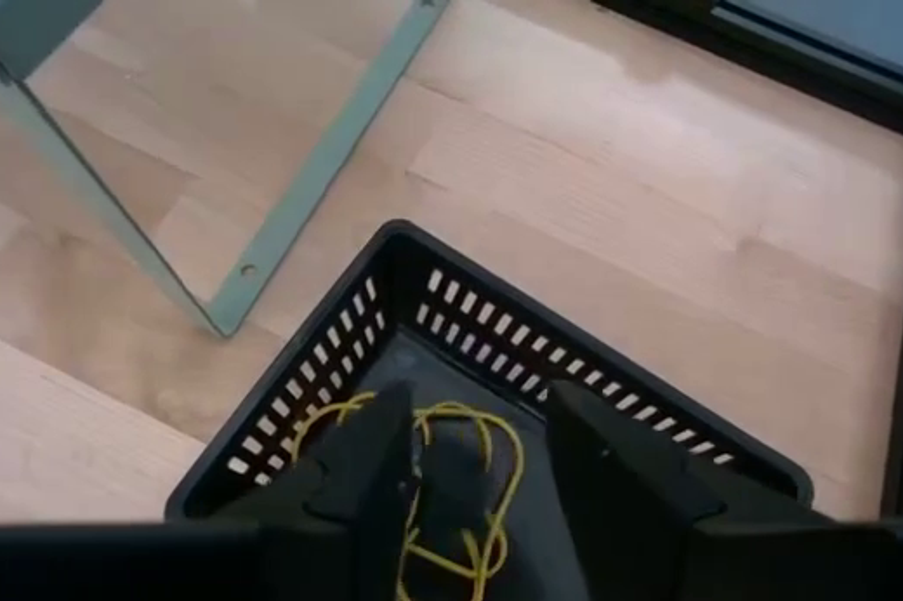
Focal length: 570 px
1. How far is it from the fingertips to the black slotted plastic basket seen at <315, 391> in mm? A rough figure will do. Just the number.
94
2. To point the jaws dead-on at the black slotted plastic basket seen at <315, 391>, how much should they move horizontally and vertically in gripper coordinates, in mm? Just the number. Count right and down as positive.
[-50, 36]
